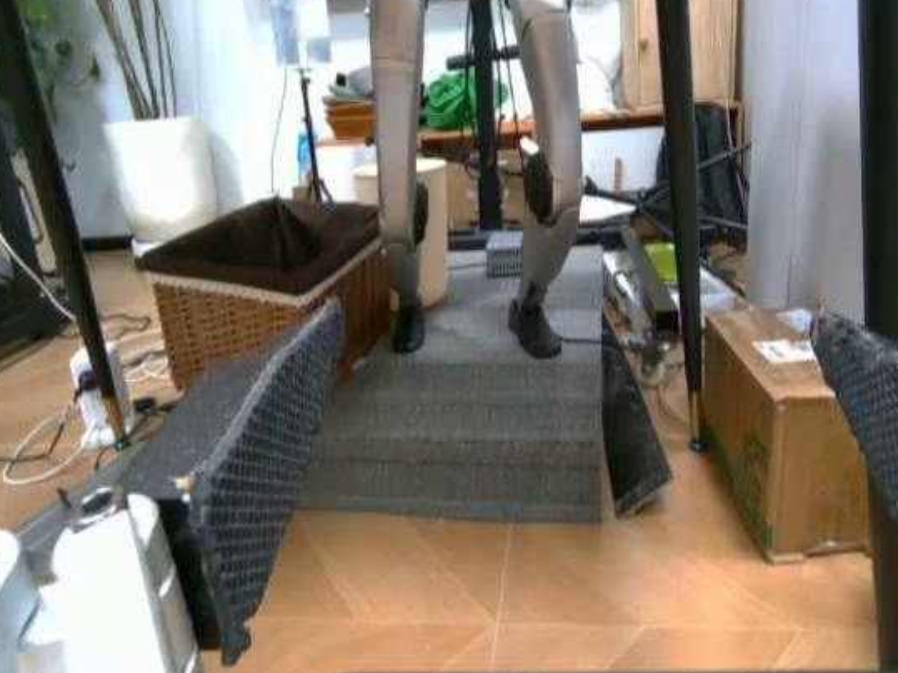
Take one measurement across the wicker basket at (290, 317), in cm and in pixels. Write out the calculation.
Real size ≈ 45.2 cm
Endpoints: (164, 333), (388, 305)
Size in pixels = sqrt((388 - 164)^2 + (333 - 305)^2) = 226 px
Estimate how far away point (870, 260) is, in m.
0.248
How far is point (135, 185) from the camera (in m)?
2.292
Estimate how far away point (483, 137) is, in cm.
179.6
